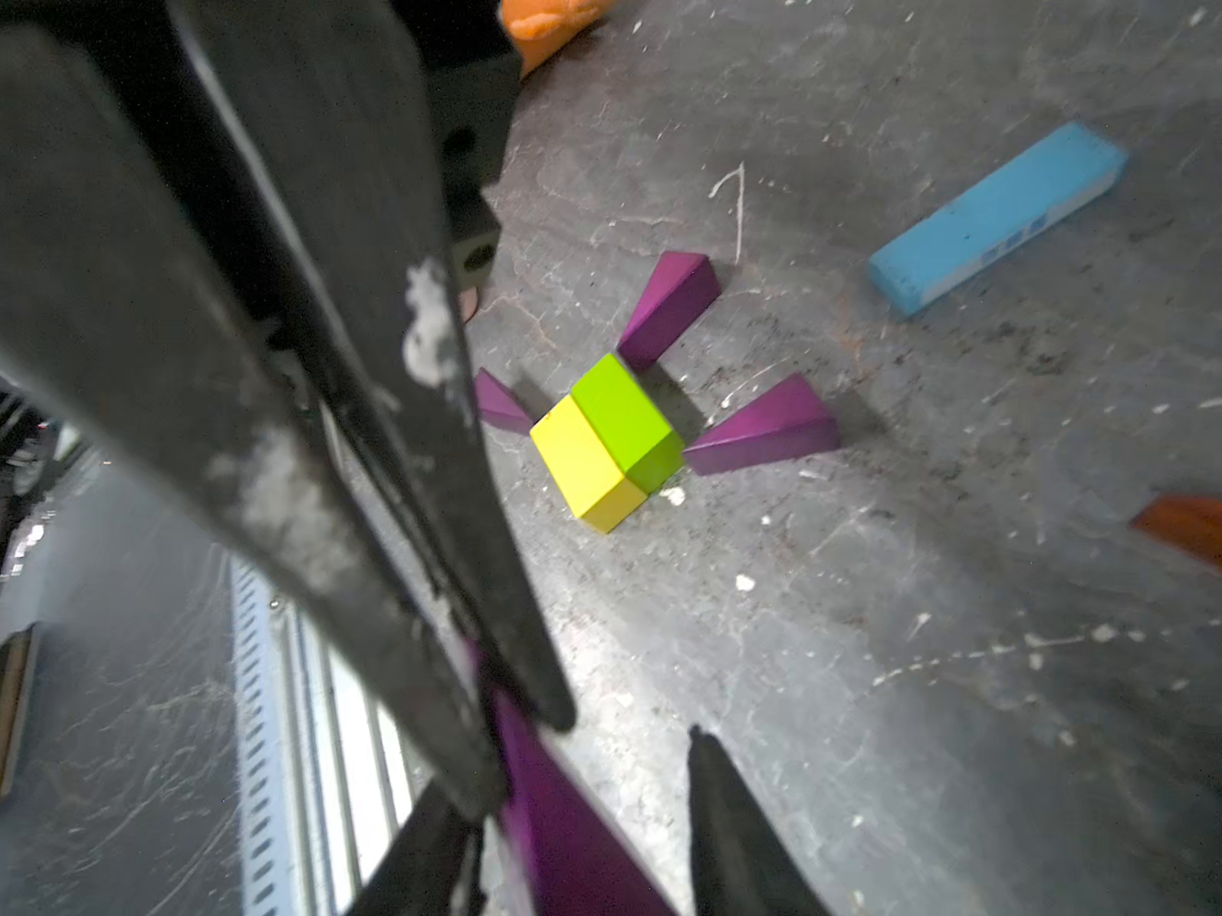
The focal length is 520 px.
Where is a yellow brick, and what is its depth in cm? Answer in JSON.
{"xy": [602, 496], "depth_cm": 23.9}
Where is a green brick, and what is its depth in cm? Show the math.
Position in the image: (633, 429)
Edges: (588, 371), (668, 476)
Size in the image = sqrt((668 - 588)**2 + (476 - 371)**2) = 132 px
Real size ~ 6.6 cm
Depth = focal length * real size / size in the image = 520 * 6.6 / 132 = 26.0 cm
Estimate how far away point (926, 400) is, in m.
0.21
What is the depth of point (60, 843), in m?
0.40
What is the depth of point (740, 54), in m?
0.34
